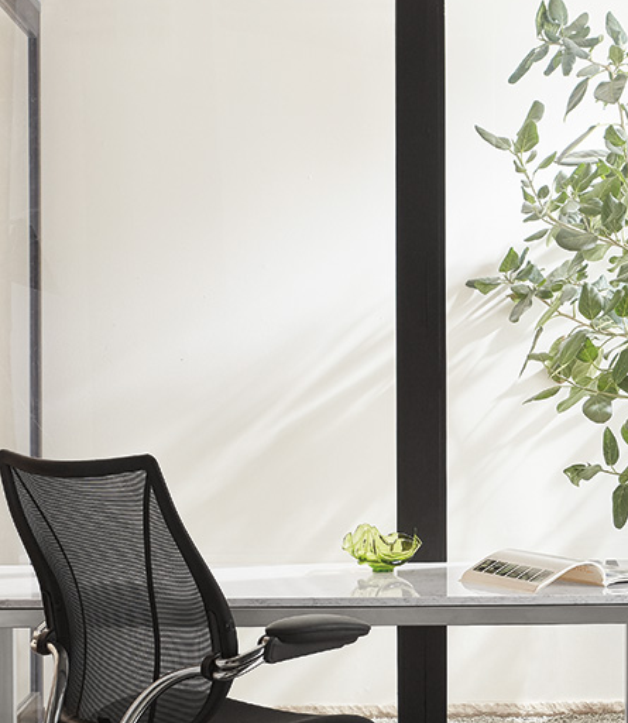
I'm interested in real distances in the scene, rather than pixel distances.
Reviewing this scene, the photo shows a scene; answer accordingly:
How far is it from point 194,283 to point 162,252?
120mm

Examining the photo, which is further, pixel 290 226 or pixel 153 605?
pixel 290 226

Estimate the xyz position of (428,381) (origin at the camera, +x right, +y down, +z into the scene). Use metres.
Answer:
(0.32, 0.06, 3.84)

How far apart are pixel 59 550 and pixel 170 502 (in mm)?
274

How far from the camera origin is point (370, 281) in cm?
387

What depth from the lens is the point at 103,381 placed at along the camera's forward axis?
12.7 ft

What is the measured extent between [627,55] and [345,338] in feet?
3.59

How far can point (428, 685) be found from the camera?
150 inches

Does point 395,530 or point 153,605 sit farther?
point 395,530

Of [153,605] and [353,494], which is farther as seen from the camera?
[353,494]

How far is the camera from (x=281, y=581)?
3.44m

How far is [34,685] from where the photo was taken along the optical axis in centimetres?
385

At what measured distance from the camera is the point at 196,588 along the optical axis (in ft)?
8.80

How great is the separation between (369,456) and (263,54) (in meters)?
1.14

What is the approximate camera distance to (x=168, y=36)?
387cm

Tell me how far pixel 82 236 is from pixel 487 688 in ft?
5.52

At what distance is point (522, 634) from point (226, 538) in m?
0.87

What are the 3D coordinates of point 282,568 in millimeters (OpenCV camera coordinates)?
(-83, 551, 3686)

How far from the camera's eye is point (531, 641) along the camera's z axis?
3.81 m

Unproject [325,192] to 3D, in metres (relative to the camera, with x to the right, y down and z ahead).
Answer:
(0.03, -0.46, 3.88)

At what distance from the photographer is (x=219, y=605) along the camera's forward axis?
2.67 metres
